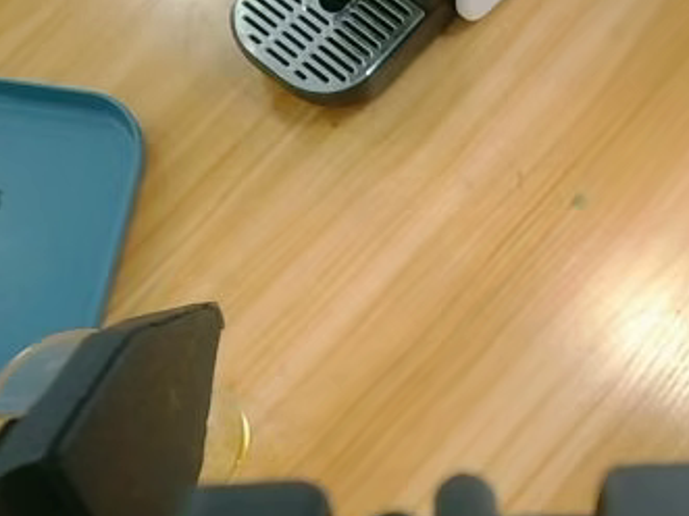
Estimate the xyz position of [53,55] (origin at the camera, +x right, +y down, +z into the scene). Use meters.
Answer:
(-0.156, -0.108, 0.391)

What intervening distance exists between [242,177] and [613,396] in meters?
0.221

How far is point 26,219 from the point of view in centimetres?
35.8

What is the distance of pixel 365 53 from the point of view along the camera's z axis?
0.331 metres

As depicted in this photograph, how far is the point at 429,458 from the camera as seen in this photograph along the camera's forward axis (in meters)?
0.283

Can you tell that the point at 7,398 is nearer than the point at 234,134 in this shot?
Yes

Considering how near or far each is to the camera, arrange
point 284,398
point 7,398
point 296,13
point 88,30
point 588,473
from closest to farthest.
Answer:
1. point 7,398
2. point 588,473
3. point 284,398
4. point 296,13
5. point 88,30

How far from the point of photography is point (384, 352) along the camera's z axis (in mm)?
304

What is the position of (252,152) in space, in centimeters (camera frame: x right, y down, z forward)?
(-4.7, -5.4, 35.2)

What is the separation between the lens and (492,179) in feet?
1.062

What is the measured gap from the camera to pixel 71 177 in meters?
0.362

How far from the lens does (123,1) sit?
39.5 centimetres

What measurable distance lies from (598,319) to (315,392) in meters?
0.145

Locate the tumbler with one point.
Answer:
[36, 369]

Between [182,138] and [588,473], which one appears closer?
[588,473]

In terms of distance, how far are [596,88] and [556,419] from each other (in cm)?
17.9

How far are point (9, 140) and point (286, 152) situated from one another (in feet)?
0.483

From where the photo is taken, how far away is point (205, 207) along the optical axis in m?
0.347
